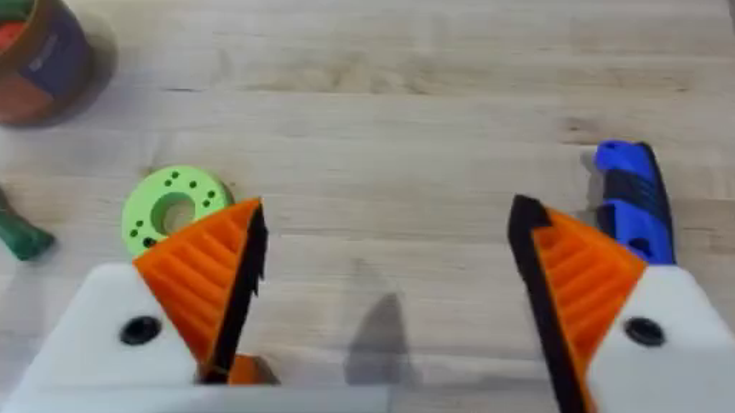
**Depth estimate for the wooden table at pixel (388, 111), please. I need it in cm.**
47.0 cm

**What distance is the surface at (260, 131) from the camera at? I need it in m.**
0.475 m

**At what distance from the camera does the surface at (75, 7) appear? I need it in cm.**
54.0 cm

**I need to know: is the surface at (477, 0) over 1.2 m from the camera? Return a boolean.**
false

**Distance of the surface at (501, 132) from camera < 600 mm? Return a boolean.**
true

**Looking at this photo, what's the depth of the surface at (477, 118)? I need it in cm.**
46.1 cm

